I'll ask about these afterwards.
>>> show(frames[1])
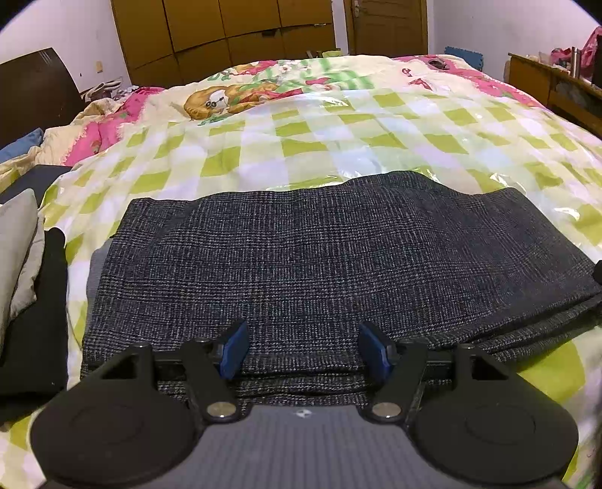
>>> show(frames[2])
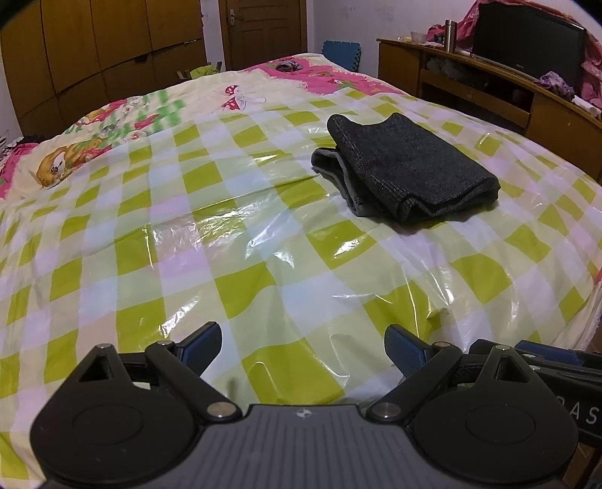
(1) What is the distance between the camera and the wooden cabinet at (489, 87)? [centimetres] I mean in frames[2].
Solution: 82.2 centimetres
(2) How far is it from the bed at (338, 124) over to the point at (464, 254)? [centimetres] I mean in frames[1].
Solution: 31.2 centimetres
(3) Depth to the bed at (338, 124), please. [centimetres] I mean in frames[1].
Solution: 40.0 centimetres
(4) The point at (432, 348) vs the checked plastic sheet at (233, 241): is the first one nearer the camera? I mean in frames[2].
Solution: Yes
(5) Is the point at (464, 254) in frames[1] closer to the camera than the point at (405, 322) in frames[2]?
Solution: Yes
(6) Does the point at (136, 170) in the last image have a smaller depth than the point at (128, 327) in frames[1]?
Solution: No
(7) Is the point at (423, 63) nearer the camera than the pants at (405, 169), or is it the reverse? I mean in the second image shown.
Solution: The pants at (405, 169)
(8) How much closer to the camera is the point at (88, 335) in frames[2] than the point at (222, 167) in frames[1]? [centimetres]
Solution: 11.6 centimetres
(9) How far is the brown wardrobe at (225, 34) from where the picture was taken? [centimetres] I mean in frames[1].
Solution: 147.6 centimetres
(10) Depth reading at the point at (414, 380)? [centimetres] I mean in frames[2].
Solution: 7.1 centimetres
